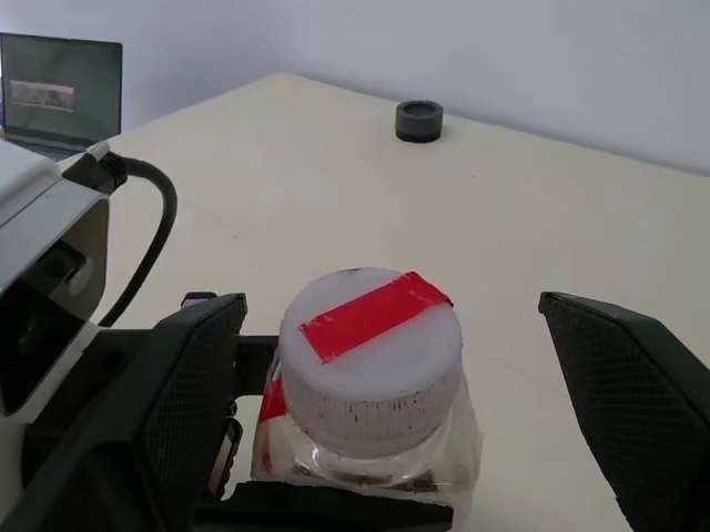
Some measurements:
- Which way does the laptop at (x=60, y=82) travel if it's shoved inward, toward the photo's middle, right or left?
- right
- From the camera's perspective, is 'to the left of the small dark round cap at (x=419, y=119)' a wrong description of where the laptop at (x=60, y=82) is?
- no
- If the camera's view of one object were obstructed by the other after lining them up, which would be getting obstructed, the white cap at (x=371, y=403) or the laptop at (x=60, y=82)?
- the laptop
